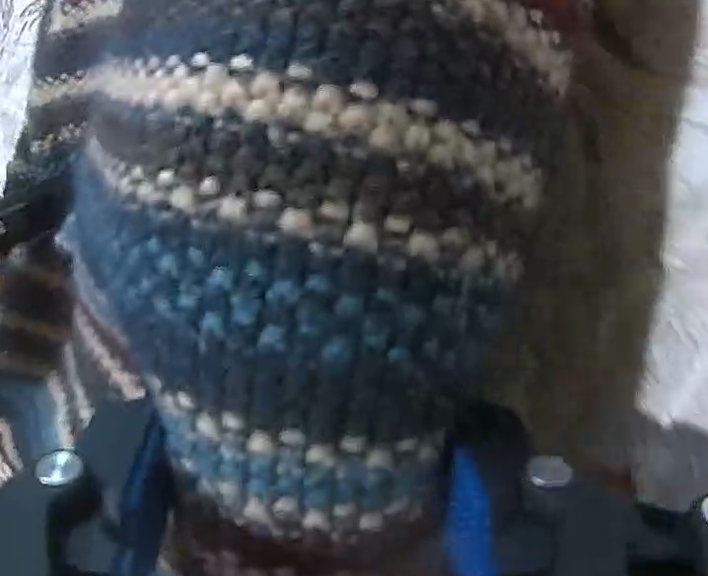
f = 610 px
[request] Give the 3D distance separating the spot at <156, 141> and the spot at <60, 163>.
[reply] Taking depth into account, the spot at <156, 141> and the spot at <60, 163> are 15.7 cm apart.
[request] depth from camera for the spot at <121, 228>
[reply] The distance between the camera and the spot at <121, 228> comes out to 9.6 cm.
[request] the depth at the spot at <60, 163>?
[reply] The camera sees the spot at <60, 163> at a depth of 21.8 cm.
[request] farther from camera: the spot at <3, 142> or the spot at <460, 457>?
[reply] Comparing how far the spot at <3, 142> and the spot at <460, 457> are from the camera, the farther is the spot at <3, 142>.
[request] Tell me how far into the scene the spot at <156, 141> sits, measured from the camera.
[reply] The camera depth at the spot at <156, 141> is 9.0 cm.
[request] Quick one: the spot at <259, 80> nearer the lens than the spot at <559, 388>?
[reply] Yes.
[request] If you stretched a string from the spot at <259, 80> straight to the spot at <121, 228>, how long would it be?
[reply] Straight-line distance, the spot at <259, 80> to the spot at <121, 228>: 3.5 cm.
